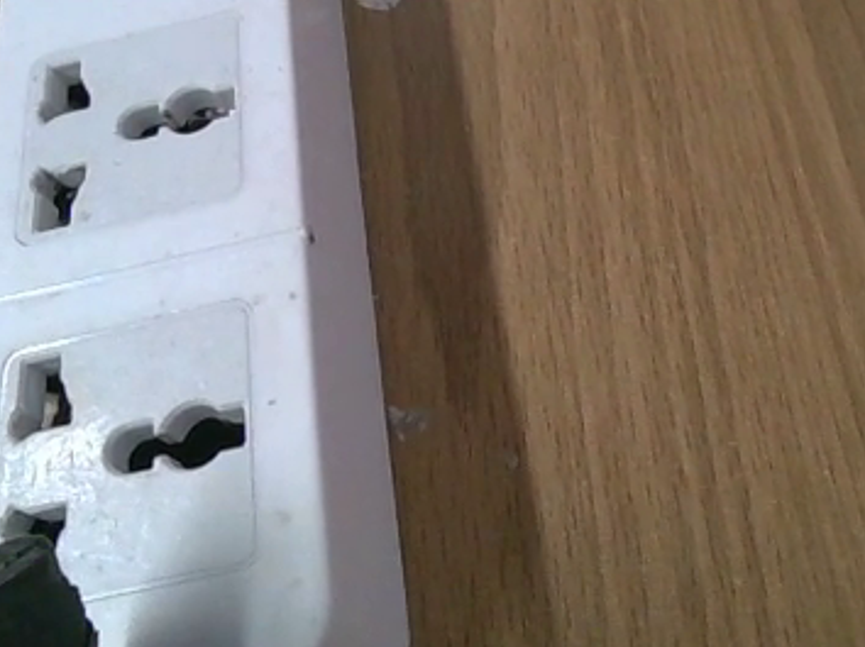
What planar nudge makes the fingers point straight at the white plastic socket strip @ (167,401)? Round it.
2 in to the left; 0 in up
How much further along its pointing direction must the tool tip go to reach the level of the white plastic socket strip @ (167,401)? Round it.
1 in
